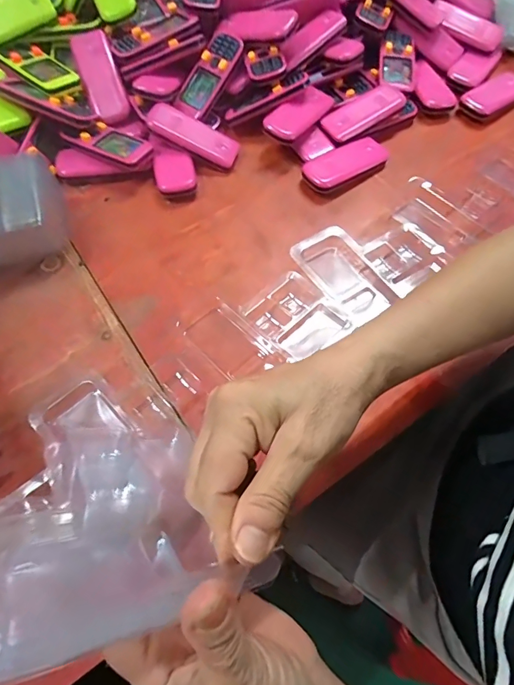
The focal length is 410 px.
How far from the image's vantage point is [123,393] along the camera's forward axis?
358 millimetres

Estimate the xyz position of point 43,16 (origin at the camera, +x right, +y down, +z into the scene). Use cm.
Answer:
(-23.7, -36.2, 45.5)

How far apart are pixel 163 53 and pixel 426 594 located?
0.64 metres

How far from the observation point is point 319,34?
48.7 centimetres

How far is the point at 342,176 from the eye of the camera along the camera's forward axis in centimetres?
45.8

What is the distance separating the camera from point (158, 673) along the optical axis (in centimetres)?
18.7

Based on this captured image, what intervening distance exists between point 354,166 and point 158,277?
25.3 centimetres

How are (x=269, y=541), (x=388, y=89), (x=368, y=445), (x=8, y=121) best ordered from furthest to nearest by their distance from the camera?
(x=388, y=89) > (x=8, y=121) > (x=368, y=445) > (x=269, y=541)

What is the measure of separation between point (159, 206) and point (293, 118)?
181mm

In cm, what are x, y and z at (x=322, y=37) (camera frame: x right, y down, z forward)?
(7.8, -36.3, 48.8)

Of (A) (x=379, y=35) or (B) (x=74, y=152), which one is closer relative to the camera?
(B) (x=74, y=152)

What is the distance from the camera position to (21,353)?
1.234ft

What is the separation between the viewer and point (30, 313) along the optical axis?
0.40m

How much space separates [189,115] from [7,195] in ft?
0.73

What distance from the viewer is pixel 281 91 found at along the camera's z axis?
0.46 m

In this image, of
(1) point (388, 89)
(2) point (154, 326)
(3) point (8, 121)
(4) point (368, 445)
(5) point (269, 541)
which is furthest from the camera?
(1) point (388, 89)

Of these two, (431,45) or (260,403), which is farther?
(431,45)

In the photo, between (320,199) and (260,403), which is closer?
(260,403)

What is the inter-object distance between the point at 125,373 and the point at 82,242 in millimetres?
162

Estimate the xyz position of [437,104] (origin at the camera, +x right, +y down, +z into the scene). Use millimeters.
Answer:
(223, -293, 506)

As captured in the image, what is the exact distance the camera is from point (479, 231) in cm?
42.5

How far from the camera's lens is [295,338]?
1.250 ft

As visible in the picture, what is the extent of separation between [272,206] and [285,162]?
66mm
